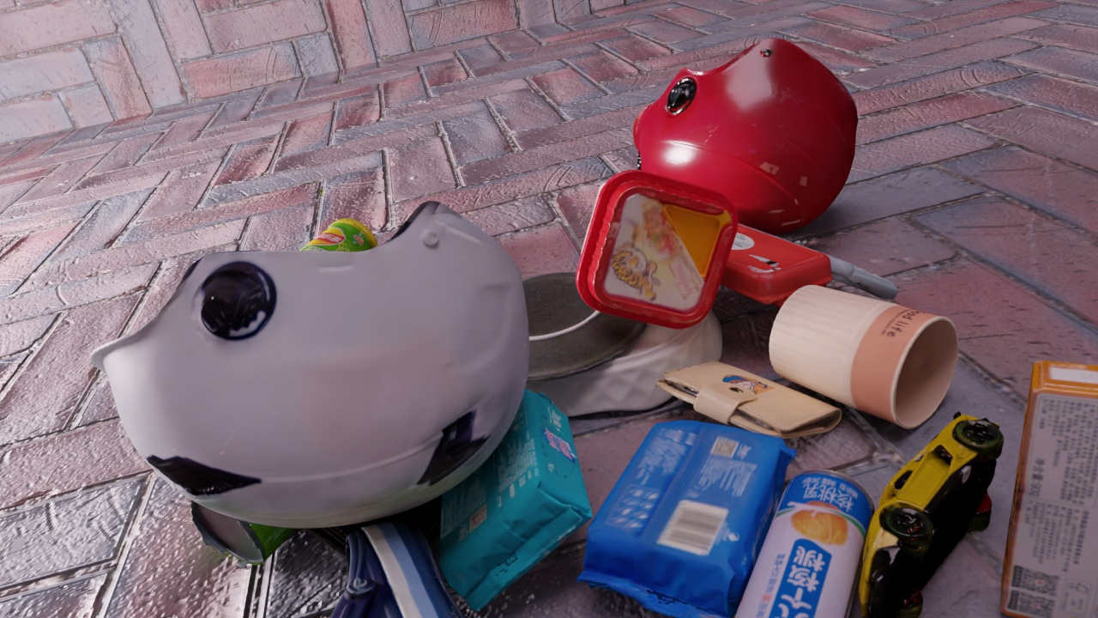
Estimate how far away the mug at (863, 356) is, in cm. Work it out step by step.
Endpoints: (776, 314), (950, 383)
Physical size ≈ 14.1 cm
Size in pixels = √((950 − 776)² + (383 − 314)²) = 187 px
Focal length ≈ 790 px
Distance from the camera = focal length × physical size ÷ size in pixels = 790 × 14.1 ÷ 187 = 59.6 cm
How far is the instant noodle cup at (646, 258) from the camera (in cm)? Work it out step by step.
Endpoints: (675, 180), (633, 319)
Physical size ≈ 12.3 cm
Size in pixels = √((675 − 633)² + (319 − 180)²) = 145 px
Distance from the camera = focal length × physical size ÷ size in pixels = 790 × 12.3 ÷ 145 = 67.0 cm
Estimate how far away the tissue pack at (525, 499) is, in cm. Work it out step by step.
Endpoints: (438, 563), (573, 436)
Physical size ≈ 12.0 cm
Size in pixels = √((573 − 438)² + (563 − 436)²) = 185 px
Distance from the camera = focal length × physical size ÷ size in pixels = 790 × 12.0 ÷ 185 = 51.2 cm
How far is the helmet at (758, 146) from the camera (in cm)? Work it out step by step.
Endpoints: (670, 83), (847, 178)
Physical size ≈ 21.3 cm
Size in pixels = √((847 − 670)² + (178 − 83)²) = 201 px
Distance from the camera = focal length × physical size ÷ size in pixels = 790 × 21.3 ÷ 201 = 83.7 cm
